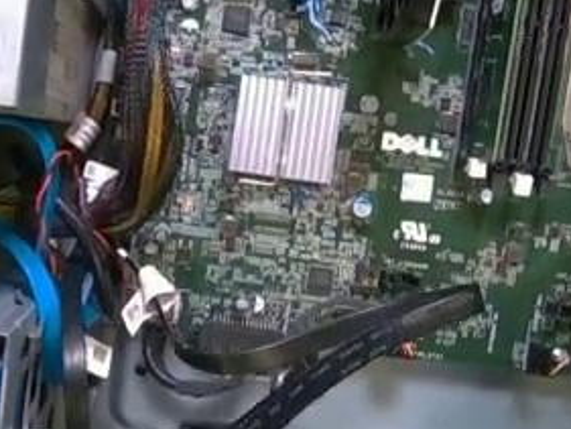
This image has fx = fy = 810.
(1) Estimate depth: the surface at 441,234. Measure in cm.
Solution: around 36.1 cm
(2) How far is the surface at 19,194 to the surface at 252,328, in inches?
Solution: around 4.8 in
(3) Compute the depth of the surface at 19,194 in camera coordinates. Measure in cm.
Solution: around 27.5 cm
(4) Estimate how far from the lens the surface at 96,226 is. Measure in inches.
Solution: around 11.0 in
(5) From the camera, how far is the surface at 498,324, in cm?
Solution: around 36.9 cm
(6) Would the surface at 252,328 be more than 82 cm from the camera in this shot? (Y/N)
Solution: N
